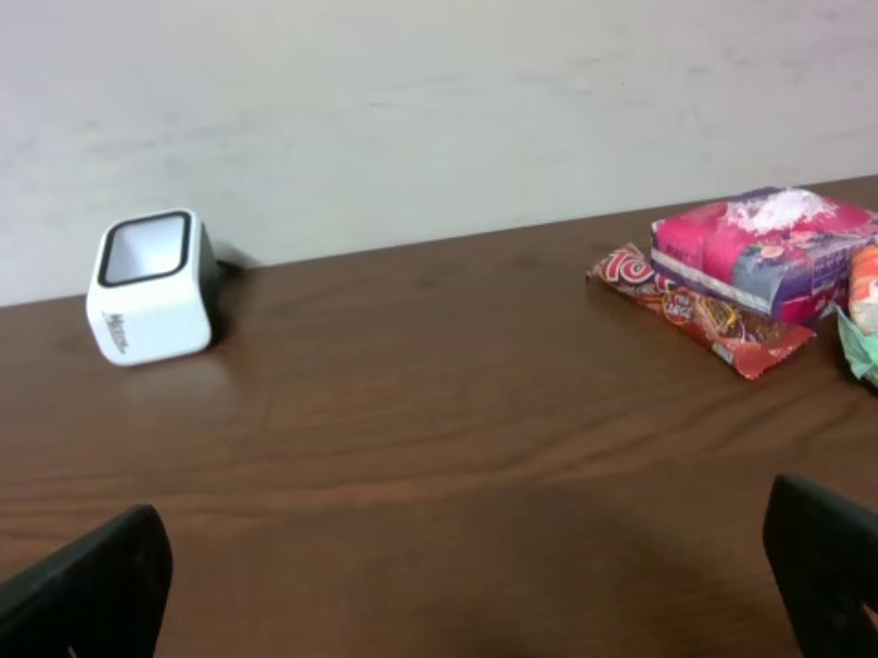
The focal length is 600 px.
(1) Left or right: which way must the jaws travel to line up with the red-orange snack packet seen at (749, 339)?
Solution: Easy: right.
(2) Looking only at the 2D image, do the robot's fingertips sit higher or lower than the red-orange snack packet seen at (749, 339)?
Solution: The robot's fingertips are lower in the 2D image.
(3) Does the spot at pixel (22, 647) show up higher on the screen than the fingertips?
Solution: No.
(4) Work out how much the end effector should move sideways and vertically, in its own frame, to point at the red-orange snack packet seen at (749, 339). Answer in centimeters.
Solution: It's 18.9 centimeters to the right and 9.1 centimeters down.
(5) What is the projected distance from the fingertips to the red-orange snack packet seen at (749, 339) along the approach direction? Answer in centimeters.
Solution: Close to 26.7 centimeters.
